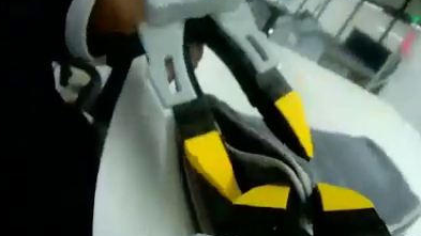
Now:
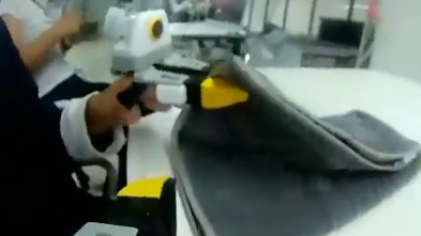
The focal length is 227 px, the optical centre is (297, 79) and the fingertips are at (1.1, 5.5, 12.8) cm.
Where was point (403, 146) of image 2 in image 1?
[411, 200]
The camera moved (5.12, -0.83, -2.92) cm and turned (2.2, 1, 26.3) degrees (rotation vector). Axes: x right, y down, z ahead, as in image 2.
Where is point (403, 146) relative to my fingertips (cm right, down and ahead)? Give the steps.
In image 1: (411, 200)
Lens distortion: too large to triangulate
Estimated depth ≈ 29.2 cm
Right of the camera ≈ 15.2 cm
Down from the camera ≈ 9.8 cm
Offset = (right, down, depth) - fingertips = (15.2, 9.8, 29.2) - (1.1, 5.5, 12.8) = (14.1, 4.3, 16.4) cm
Between the fingers? no
